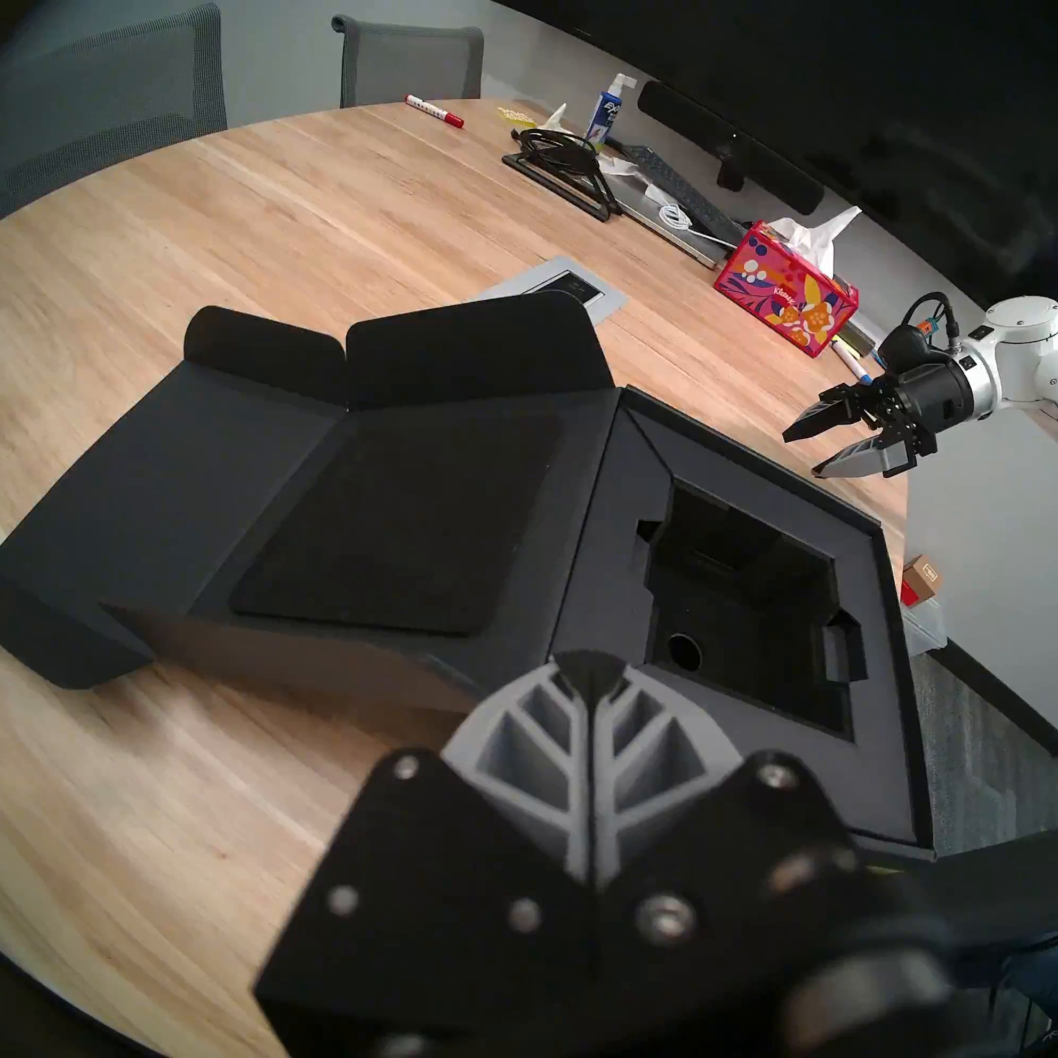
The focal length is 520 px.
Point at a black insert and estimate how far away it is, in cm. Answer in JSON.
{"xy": [750, 622], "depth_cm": 36.8}
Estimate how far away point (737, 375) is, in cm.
73.8
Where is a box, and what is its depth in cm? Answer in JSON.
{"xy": [802, 303], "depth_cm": 85.5}
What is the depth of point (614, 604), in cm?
23.2
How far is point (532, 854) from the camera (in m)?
0.062
